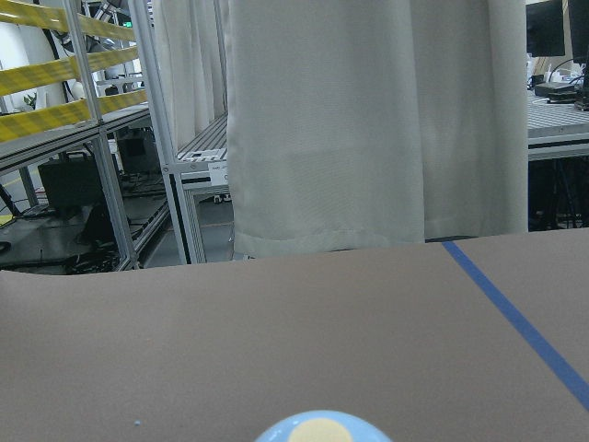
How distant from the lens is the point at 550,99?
4.117 ft

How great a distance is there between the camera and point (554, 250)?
31.8 cm

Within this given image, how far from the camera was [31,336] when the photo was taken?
10.91 inches

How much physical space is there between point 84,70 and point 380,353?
6.681 feet

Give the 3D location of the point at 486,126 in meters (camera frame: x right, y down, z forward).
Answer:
(0.386, -0.193, 0.859)

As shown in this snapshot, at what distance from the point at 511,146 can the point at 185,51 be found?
0.851 metres

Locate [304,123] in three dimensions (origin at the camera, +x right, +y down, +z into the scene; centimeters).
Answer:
(2.0, -20.5, 88.4)

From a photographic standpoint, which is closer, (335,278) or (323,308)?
(323,308)

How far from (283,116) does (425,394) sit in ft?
2.428

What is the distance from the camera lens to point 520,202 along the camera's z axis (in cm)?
85.2

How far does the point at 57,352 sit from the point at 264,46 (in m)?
0.711

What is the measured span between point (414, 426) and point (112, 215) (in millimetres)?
2215

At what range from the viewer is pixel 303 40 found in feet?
2.734

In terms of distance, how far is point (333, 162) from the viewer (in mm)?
911

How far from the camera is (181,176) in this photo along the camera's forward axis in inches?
36.36

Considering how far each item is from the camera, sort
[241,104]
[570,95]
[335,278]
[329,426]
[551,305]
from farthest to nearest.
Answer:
[570,95] → [241,104] → [335,278] → [551,305] → [329,426]

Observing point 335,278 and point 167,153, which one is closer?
point 335,278

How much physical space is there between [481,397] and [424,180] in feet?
2.544

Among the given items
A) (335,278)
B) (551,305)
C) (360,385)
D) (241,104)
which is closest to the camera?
(360,385)

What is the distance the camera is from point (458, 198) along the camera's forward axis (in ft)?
3.138

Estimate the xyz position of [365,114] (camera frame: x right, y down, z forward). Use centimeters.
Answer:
(14.4, -21.8, 86.2)

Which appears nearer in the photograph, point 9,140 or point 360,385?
point 360,385

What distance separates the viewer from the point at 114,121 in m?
2.127
